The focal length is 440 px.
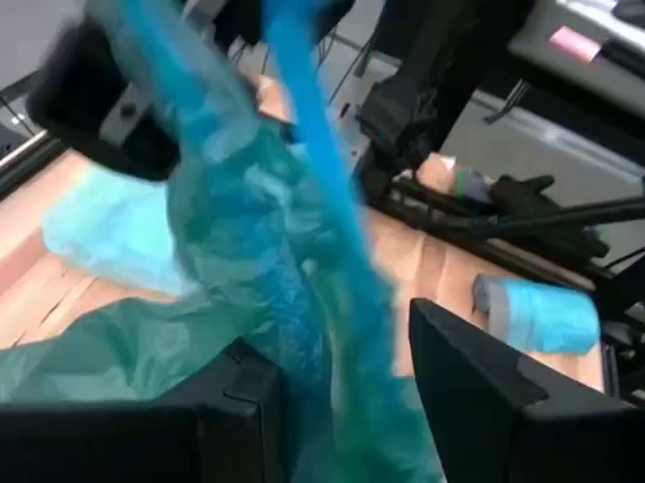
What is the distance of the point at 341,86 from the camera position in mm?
2185

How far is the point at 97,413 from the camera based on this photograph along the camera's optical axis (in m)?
0.034

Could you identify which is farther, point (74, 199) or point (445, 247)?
point (445, 247)

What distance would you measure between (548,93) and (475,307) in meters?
0.456

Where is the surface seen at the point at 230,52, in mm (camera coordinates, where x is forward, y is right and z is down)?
(190, -40, -82)

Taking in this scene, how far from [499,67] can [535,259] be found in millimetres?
372

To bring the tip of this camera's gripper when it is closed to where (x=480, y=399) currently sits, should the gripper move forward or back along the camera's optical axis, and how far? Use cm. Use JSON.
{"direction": "back", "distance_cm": 3.9}

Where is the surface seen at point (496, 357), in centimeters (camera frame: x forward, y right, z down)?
(7.3, 2.9, 2.0)

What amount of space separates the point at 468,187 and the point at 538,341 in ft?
0.771

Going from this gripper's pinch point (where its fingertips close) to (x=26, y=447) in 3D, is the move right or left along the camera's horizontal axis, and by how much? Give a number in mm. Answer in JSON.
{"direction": "left", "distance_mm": 34}

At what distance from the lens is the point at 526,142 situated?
2.305 m

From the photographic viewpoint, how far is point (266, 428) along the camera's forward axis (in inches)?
2.53

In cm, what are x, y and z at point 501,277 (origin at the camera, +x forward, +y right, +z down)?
(55.9, 23.1, 4.6)

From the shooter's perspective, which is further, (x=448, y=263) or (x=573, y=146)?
(x=573, y=146)

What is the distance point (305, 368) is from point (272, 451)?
2.0cm

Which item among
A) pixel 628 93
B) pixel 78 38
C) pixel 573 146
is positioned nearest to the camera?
pixel 78 38

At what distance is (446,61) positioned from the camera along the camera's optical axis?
0.479 m

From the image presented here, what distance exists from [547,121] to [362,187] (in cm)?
234.4

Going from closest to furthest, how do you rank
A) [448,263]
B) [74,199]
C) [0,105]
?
[74,199] → [448,263] → [0,105]

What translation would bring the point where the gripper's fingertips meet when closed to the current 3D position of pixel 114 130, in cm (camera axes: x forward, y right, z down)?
(7.0, -9.6, -6.6)

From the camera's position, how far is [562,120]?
8.001ft

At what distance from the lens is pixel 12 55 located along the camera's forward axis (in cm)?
176.1

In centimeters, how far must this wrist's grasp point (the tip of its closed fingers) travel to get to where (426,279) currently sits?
46.9

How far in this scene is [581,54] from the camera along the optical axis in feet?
2.463

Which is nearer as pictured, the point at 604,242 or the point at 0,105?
the point at 604,242

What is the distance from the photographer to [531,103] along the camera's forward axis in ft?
8.031

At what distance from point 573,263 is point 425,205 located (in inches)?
8.96
